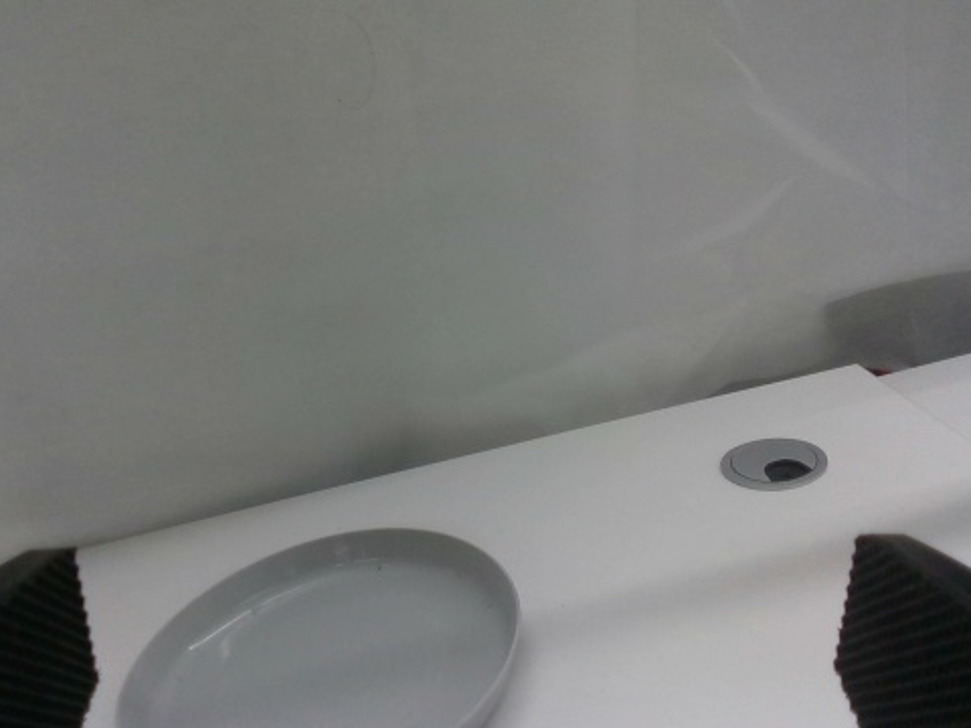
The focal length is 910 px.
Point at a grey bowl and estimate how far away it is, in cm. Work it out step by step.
Location: (324, 638)
Opposite edges: (164, 627), (516, 627)
Size in the image = 516 - 164 = 352 px
Real size ~ 18.0 cm
Depth = focal length * real size / size in the image = 910 * 18.0 / 352 = 46.5 cm
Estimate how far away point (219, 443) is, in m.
0.613
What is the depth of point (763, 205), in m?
0.627
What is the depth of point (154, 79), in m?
0.532
